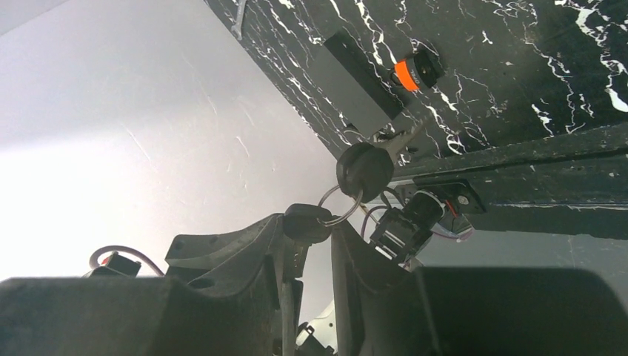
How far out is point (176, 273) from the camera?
22.3 cm

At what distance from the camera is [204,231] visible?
0.757 m

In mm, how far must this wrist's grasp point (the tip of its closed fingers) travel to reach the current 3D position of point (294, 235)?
14

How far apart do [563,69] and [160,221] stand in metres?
0.750

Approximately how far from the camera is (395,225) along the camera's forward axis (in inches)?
21.43

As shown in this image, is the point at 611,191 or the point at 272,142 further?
the point at 272,142

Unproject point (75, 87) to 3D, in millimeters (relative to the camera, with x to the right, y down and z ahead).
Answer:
(-517, -203, 687)

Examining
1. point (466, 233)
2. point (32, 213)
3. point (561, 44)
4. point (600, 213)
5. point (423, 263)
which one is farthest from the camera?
point (423, 263)

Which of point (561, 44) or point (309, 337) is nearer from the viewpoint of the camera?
point (561, 44)

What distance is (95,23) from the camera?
0.708 meters

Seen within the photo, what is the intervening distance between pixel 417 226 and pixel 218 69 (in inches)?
23.58

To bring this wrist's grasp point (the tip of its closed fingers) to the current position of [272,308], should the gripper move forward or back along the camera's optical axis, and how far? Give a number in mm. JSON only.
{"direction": "back", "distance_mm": 58}

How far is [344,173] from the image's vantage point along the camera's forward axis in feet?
0.455

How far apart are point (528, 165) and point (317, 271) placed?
56.7cm

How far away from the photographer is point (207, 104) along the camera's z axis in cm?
78.0

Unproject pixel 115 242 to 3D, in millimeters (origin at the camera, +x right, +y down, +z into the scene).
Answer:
(-433, 132, 694)

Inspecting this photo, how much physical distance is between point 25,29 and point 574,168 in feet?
3.262

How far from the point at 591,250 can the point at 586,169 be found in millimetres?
140

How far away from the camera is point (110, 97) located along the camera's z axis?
0.709m

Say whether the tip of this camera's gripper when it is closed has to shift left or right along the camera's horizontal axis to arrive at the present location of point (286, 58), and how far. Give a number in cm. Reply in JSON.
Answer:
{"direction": "left", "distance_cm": 5.3}

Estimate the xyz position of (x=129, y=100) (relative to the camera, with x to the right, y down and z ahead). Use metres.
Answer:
(-0.418, -0.183, 0.721)

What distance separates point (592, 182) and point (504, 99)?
13.4cm

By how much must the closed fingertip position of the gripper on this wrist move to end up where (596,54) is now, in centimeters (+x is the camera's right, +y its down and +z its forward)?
(24.1, -12.6, 12.0)

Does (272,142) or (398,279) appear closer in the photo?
(398,279)

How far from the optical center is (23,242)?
2.093 ft

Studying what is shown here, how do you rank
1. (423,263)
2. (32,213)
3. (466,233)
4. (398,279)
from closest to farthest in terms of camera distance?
(398,279)
(466,233)
(32,213)
(423,263)

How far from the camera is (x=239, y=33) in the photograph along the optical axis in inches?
27.76
